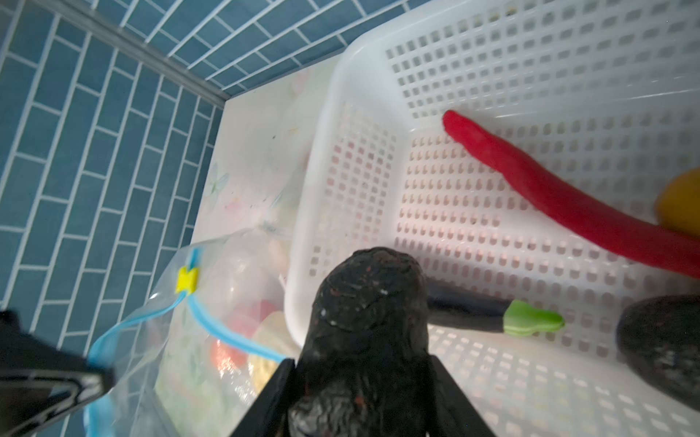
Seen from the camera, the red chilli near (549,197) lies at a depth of 7 in.
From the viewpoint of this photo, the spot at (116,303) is 22 in away.
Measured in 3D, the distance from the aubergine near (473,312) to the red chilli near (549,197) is 4 in.
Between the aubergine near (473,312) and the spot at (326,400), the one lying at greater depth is the aubergine near (473,312).
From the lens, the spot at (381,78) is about 10 in away.
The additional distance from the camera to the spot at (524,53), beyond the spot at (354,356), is 5 in.
